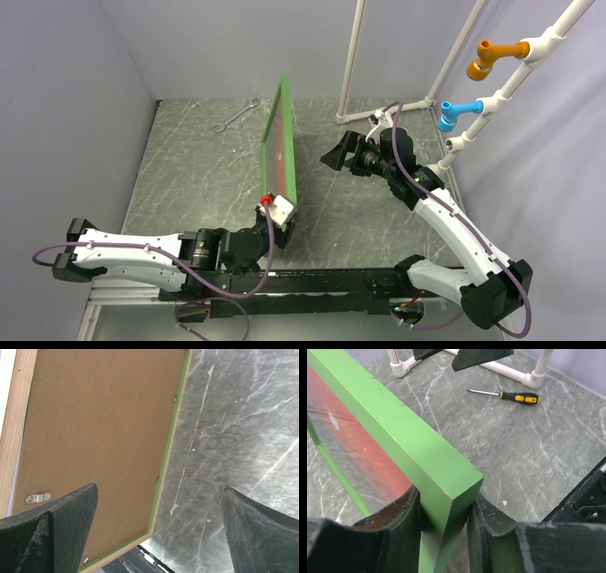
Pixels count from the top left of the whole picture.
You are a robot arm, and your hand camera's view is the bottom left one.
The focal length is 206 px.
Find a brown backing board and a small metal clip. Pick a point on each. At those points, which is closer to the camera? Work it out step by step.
Brown backing board: at (97, 434), depth ≈ 26.5 cm
Small metal clip: at (37, 498), depth ≈ 20.5 cm
Depths: 20.5 < 26.5
Answer: small metal clip
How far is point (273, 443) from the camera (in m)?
0.33
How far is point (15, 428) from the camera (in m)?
0.17
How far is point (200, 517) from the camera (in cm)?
39.9
